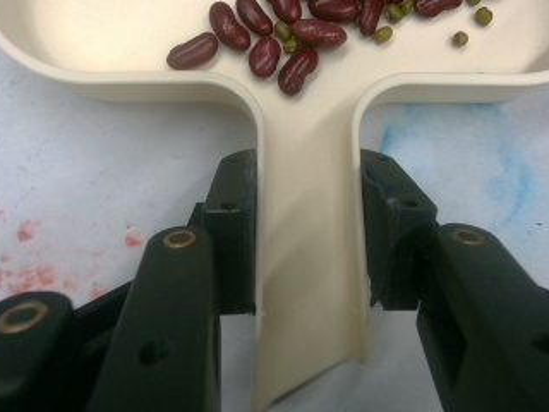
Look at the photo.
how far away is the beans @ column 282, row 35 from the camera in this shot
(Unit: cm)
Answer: 10.8
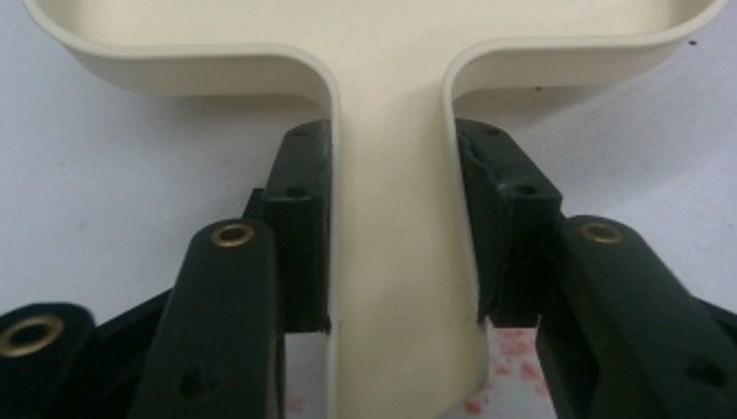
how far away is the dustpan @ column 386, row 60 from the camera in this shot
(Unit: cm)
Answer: 11.9
